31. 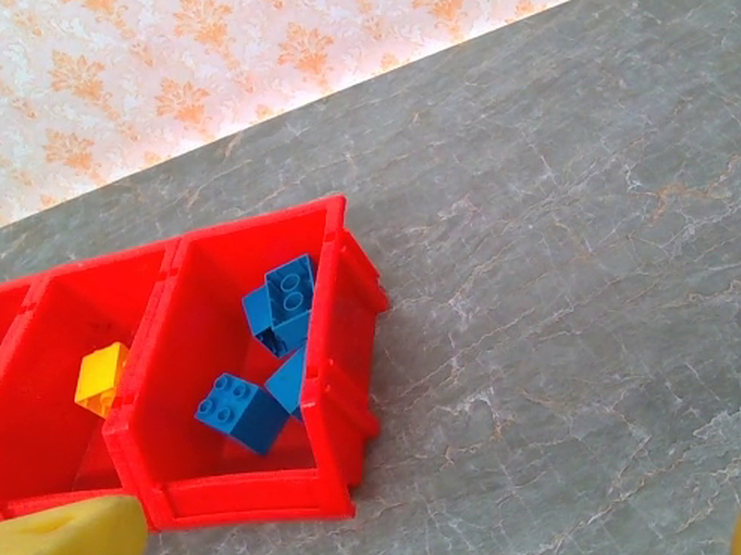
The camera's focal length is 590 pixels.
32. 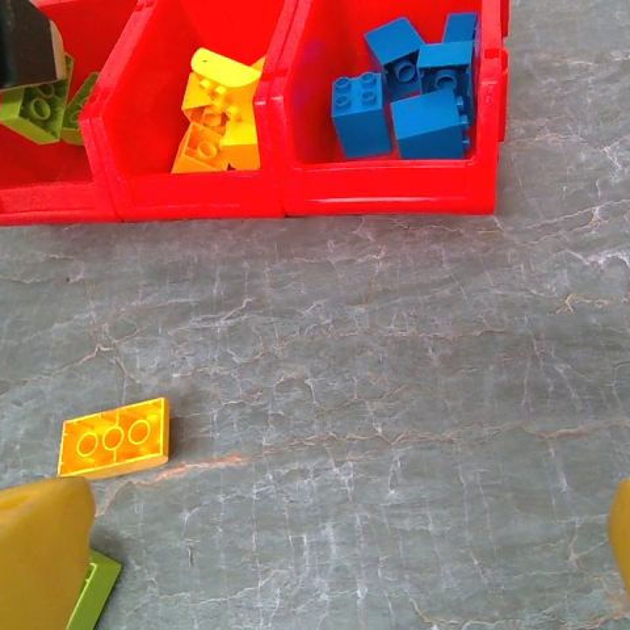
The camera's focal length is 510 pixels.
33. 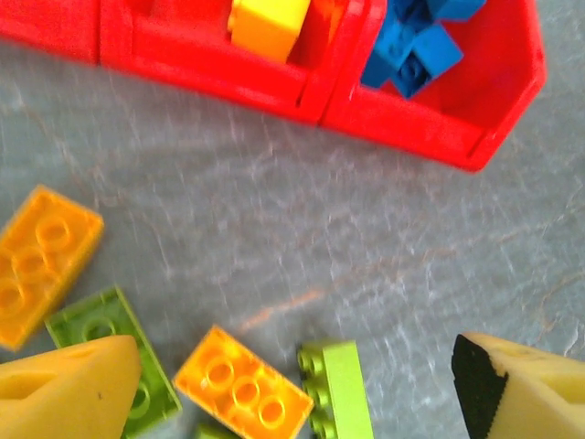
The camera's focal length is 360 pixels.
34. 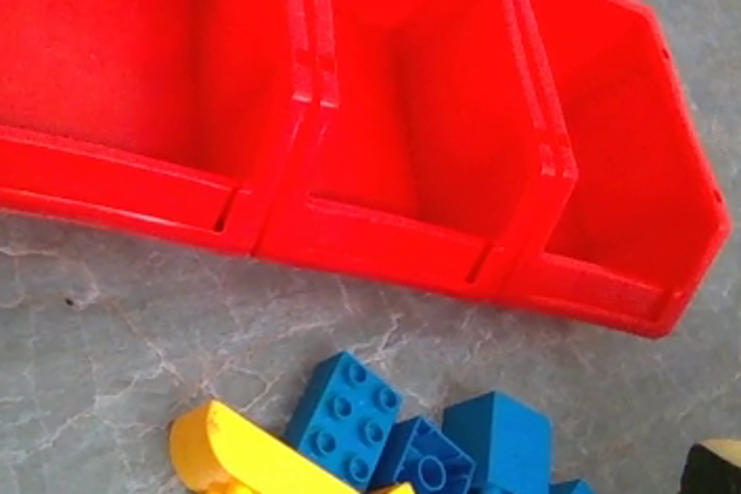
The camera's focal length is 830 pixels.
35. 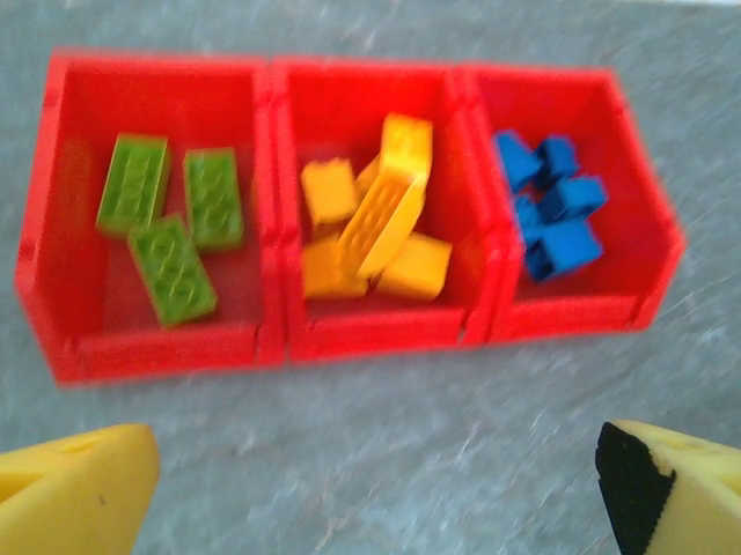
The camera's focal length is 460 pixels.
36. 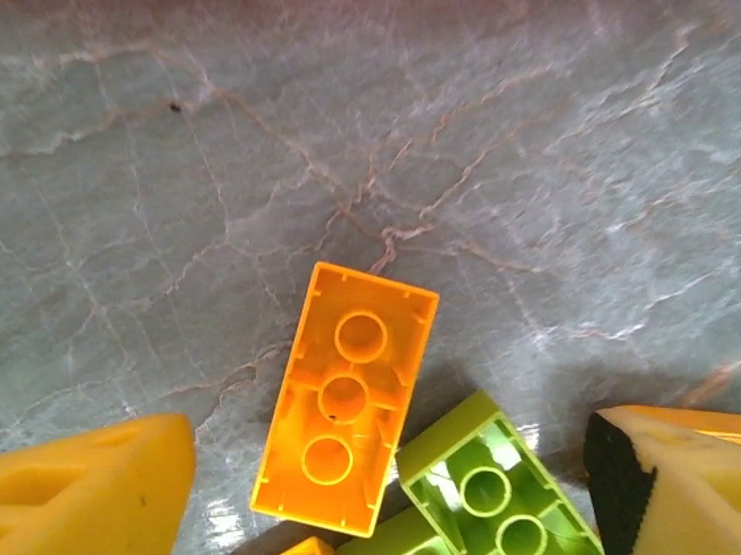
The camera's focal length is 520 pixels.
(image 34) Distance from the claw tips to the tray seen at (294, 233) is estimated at 22 cm.
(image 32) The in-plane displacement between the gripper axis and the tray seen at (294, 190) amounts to 3 cm left and 1 cm up.
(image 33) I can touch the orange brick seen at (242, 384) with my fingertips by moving 2 cm left, 7 cm down and 5 cm forward.
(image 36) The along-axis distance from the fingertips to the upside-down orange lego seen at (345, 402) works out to 3 cm.
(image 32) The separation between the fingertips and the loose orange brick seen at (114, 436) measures 23 cm.
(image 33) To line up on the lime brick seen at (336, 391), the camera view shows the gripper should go down.
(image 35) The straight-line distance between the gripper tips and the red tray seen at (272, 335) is 16 cm.
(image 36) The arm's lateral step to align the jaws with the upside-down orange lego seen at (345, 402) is 1 cm left.
